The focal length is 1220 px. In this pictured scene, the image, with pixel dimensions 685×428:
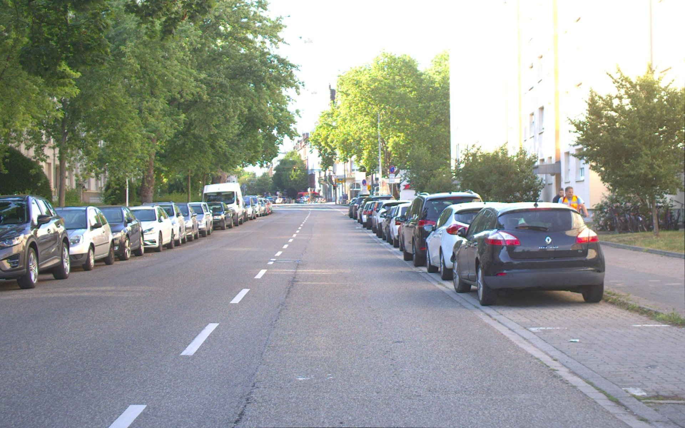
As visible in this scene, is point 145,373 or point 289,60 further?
point 289,60

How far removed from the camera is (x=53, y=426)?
8237 millimetres

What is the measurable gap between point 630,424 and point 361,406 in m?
2.00

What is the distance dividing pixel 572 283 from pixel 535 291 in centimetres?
76

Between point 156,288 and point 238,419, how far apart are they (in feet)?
40.8

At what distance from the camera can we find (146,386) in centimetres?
1003

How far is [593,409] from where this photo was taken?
8.99 m

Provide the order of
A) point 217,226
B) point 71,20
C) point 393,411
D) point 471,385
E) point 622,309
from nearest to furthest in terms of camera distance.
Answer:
point 393,411, point 471,385, point 622,309, point 71,20, point 217,226

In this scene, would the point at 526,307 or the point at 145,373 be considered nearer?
the point at 145,373

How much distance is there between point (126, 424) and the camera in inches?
323

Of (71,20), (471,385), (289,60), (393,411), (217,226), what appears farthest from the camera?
(289,60)

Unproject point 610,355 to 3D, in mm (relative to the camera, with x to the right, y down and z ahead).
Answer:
(2658, 1423, 12011)

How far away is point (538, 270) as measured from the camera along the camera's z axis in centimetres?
1698

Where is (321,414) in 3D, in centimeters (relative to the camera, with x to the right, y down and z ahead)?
(-14, 148, 888)

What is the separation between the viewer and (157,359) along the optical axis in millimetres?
11787

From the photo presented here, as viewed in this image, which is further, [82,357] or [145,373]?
[82,357]

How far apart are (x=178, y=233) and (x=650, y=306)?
2415 centimetres

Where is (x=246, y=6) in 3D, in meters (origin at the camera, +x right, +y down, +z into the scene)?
(-5.49, -11.81, 71.73)

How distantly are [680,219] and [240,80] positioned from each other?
35269mm

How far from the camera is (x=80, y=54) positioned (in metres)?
28.1

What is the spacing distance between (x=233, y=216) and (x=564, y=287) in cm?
4601

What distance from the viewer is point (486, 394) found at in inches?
385

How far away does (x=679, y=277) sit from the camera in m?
21.9
